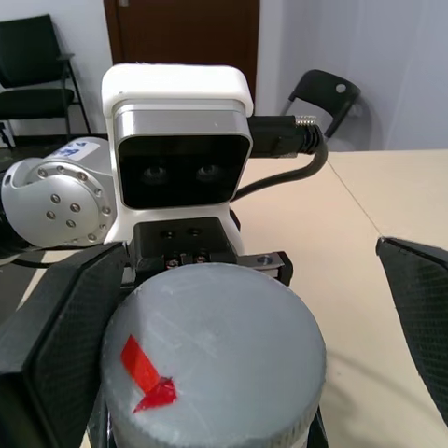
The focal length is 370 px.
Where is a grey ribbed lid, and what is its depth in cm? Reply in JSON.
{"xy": [235, 338], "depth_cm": 7.5}
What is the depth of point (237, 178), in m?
0.133
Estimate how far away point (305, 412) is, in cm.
6.6
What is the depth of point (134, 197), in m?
0.132
